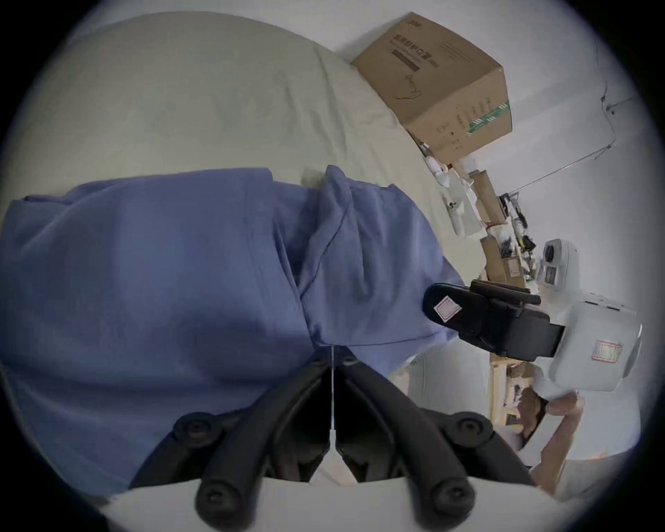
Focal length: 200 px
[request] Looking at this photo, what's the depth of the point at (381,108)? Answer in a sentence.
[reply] Measured from the camera, the point at (381,108) is 0.475 m away.
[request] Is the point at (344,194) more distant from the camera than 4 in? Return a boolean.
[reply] True
